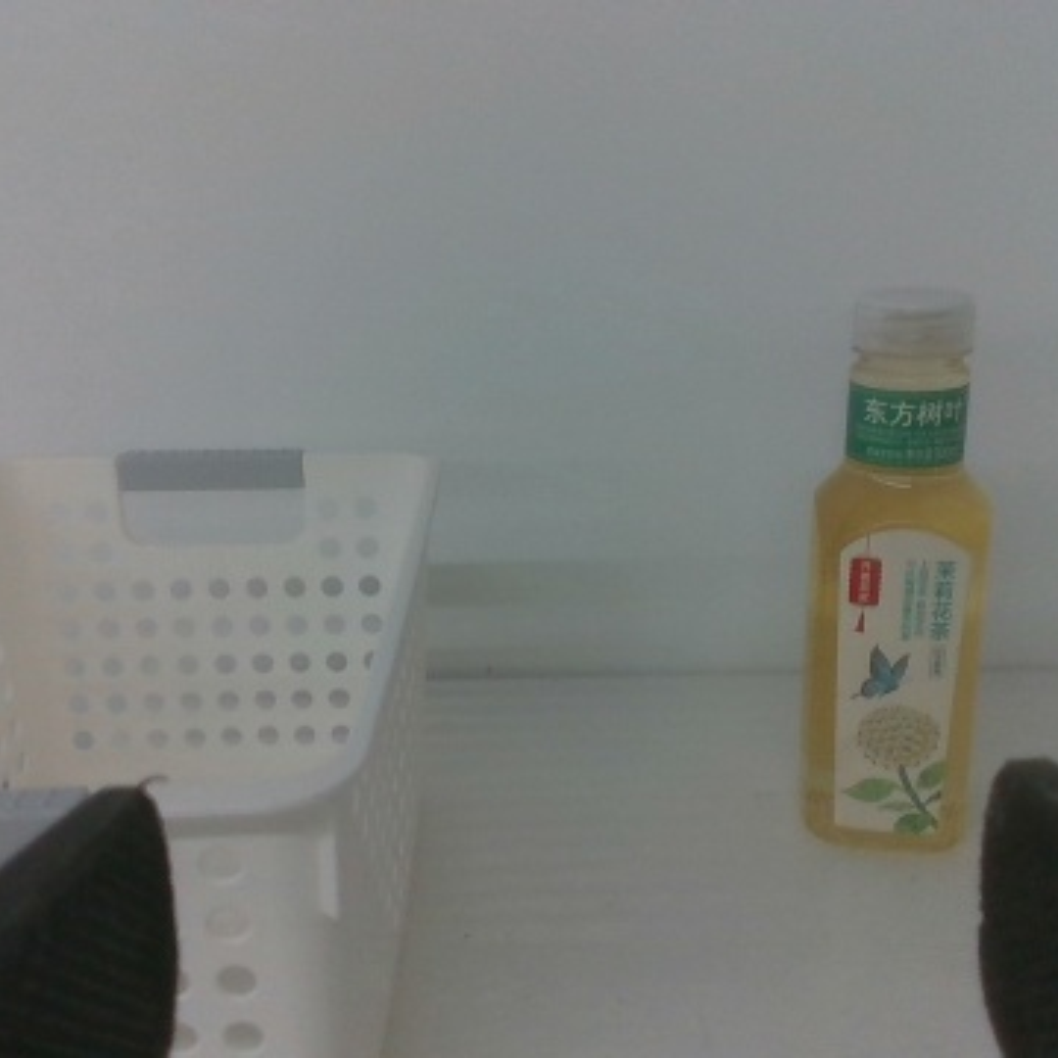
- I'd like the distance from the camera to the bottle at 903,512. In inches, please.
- 18.4 in.
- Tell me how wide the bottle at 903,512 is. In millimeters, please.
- 60 mm.
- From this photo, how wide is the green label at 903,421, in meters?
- 0.026 m.
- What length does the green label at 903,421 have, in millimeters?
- 40 mm.
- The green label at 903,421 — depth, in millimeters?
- 465 mm.
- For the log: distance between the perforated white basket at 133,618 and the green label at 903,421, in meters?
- 0.303 m.
